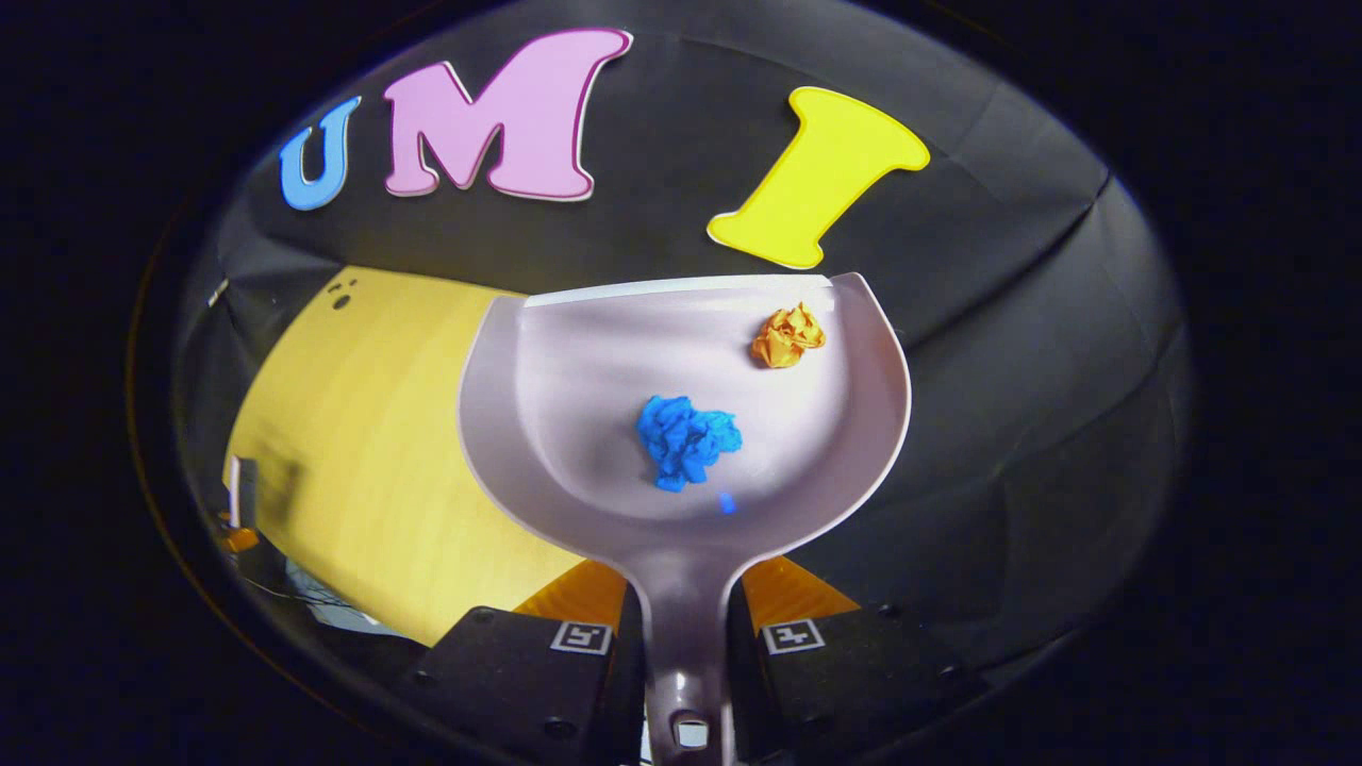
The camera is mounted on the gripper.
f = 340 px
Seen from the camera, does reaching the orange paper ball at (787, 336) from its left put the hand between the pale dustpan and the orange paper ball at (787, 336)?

Yes

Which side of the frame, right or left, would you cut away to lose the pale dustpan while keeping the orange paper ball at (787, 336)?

Left

